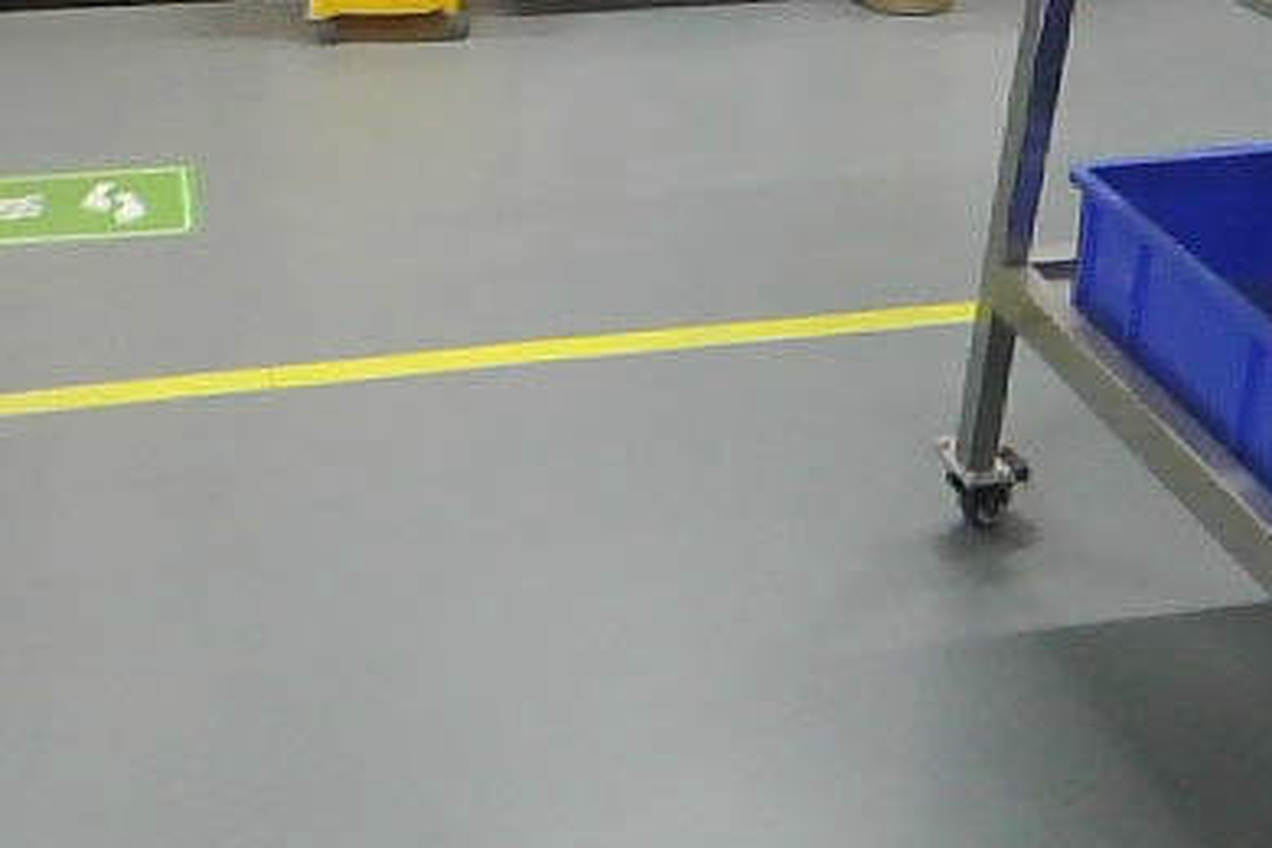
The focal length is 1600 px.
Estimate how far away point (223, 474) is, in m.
2.18
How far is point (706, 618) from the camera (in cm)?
191.2
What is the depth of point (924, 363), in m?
2.47
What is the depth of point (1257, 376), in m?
1.49
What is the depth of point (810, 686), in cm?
181.0
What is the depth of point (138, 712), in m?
1.81
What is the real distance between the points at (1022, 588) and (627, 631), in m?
0.49
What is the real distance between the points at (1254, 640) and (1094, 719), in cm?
25.4
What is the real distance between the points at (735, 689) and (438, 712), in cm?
34.3
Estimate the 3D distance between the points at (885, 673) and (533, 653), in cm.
41.1
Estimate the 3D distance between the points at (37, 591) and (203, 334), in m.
0.60
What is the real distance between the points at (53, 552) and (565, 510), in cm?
66.4
